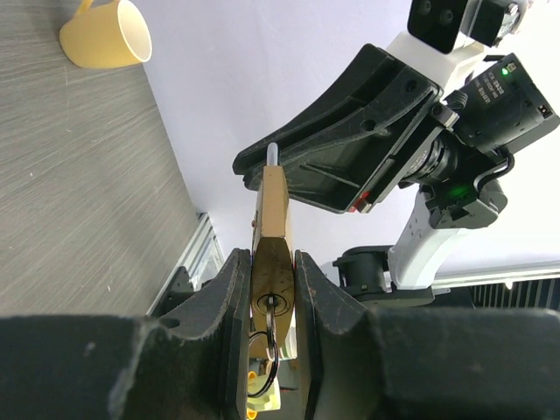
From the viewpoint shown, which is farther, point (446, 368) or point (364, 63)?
point (364, 63)

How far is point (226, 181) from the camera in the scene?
2.845ft

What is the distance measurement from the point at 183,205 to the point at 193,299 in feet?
2.405

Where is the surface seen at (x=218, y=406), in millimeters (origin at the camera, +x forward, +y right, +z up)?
(63, -11, -36)

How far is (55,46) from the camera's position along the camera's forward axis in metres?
0.471

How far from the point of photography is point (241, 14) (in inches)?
26.81

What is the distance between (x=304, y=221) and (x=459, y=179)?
0.579 metres

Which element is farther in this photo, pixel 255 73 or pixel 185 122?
pixel 185 122

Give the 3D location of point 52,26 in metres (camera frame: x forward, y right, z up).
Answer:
(0.473, -0.317, 0.258)

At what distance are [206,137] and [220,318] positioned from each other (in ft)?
2.557

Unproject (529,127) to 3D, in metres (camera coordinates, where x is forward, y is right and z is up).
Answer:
(0.260, 0.191, 0.065)

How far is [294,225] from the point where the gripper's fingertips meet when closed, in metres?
0.757

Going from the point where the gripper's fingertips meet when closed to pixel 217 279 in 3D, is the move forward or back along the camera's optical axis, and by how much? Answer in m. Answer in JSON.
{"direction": "back", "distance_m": 0.046}

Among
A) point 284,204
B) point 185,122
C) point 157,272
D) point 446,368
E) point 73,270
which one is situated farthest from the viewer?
point 185,122

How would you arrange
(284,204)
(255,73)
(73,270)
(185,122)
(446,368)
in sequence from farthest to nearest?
1. (185,122)
2. (255,73)
3. (73,270)
4. (284,204)
5. (446,368)

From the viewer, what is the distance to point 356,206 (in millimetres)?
244

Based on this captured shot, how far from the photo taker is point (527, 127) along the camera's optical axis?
0.261m

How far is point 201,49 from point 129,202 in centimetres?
36.2

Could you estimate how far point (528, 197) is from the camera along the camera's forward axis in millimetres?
805

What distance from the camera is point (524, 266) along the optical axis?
899 mm

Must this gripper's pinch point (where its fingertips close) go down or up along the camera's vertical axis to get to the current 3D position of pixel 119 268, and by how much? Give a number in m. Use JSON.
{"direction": "down", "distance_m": 0.071}

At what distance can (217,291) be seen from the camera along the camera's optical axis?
0.307 ft

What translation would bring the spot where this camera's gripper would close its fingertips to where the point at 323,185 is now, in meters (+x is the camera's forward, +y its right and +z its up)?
(0.084, 0.032, 0.036)

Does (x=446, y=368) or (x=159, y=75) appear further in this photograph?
(x=159, y=75)

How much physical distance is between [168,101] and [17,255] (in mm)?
496

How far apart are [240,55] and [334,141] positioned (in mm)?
602

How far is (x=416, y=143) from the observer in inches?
8.69
